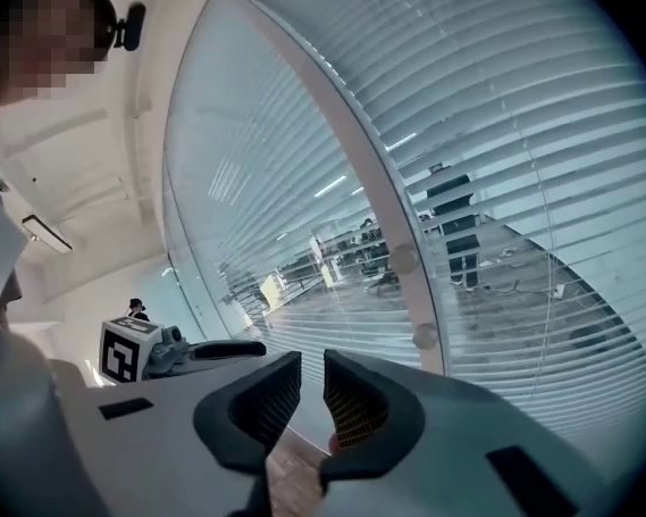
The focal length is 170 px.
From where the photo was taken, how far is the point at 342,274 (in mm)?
277

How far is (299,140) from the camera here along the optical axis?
0.242 metres

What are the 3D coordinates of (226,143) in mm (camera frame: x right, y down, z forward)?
(-242, -300, 359)

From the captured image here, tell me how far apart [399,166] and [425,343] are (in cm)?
22.9

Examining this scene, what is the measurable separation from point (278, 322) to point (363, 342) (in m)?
0.268

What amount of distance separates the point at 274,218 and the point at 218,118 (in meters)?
0.351

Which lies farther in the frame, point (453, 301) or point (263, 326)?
point (263, 326)

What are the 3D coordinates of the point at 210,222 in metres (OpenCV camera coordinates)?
(-0.416, -0.140, 0.560)

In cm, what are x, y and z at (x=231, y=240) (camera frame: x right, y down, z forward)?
(-28.5, -5.9, 49.1)

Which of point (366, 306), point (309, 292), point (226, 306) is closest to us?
point (366, 306)

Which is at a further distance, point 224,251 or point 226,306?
point 226,306

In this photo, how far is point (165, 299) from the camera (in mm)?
2916

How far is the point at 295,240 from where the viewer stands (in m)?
0.318

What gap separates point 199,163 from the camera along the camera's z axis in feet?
1.617

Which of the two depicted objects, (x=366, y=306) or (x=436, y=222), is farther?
(x=366, y=306)

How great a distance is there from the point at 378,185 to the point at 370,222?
0.172 ft

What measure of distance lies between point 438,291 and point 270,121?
37.5cm

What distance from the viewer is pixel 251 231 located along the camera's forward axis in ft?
1.325

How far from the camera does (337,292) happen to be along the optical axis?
294mm

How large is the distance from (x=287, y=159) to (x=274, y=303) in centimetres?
35.2

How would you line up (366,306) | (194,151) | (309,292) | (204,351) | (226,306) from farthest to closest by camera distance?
(226,306)
(194,151)
(309,292)
(366,306)
(204,351)

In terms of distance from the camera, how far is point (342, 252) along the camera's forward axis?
0.264 meters

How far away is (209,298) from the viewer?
981 millimetres
